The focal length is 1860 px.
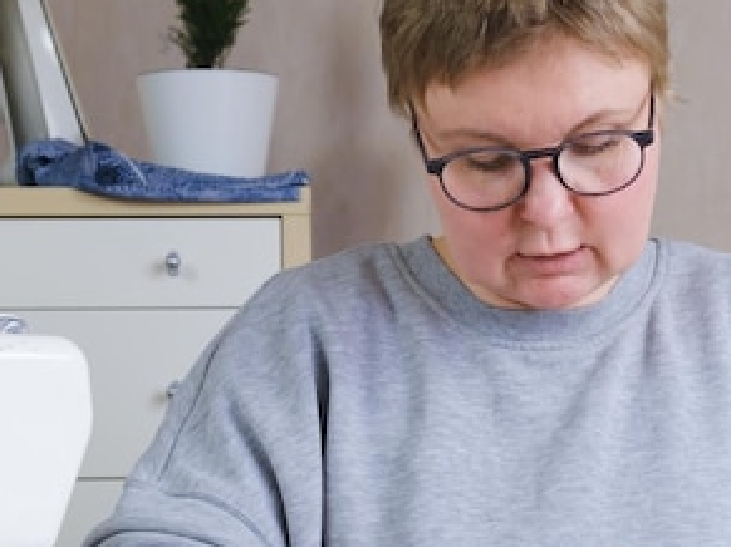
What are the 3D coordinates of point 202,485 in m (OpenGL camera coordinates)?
(-0.12, -0.16, -1.43)

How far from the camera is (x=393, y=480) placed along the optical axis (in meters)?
1.48

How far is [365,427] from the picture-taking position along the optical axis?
150cm

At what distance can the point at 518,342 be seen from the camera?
5.01 ft

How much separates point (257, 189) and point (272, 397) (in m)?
1.09

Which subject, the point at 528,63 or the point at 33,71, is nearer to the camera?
the point at 528,63

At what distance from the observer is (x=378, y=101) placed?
3029mm

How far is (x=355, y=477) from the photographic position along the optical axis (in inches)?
58.2

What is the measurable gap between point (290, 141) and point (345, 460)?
63.3 inches

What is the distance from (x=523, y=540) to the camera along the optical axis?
4.74ft

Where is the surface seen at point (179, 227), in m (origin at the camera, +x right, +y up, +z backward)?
(-0.25, 0.06, -2.57)

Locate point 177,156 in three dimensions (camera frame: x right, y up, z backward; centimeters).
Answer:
(-27, 17, -275)

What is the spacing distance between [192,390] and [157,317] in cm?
102

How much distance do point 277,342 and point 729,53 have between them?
1598mm

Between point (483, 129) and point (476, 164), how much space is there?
31 mm

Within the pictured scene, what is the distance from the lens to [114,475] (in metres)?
2.56

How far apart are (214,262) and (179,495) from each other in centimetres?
115

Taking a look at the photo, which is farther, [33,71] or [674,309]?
[33,71]

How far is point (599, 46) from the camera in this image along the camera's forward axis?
4.55ft

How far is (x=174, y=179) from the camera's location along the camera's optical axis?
257 cm
